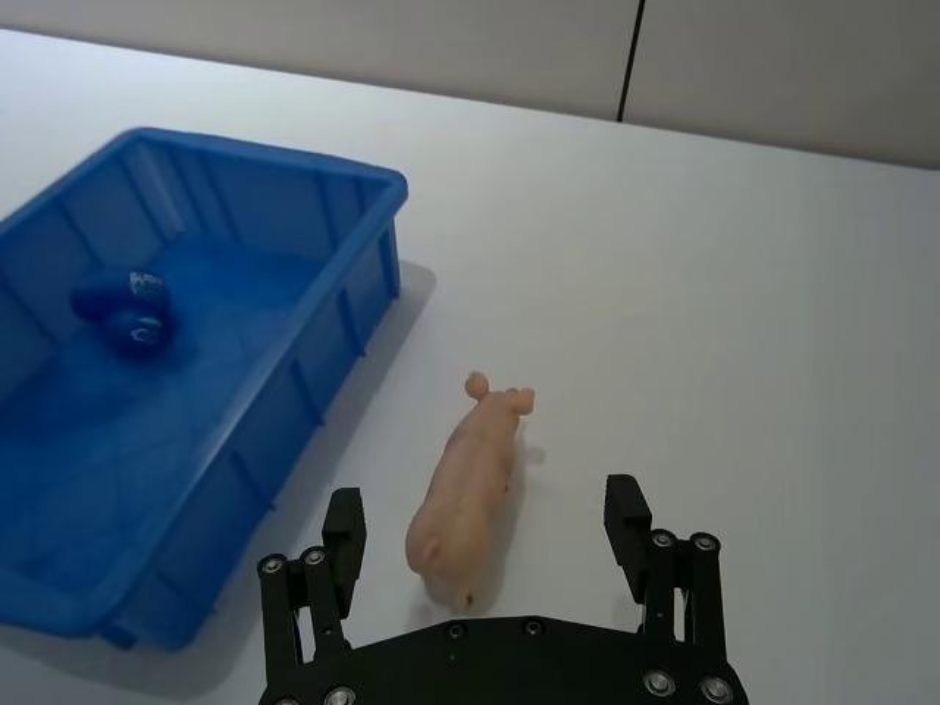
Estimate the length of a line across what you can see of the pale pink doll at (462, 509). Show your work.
Actual size: about 9.0 cm
Opposite edges: (436, 599), (497, 389)
Size in pixels = sqrt((497 - 436)^2 + (599 - 389)^2) = 219 px
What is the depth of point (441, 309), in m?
0.342
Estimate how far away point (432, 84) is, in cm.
52.0
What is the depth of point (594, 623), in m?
0.228
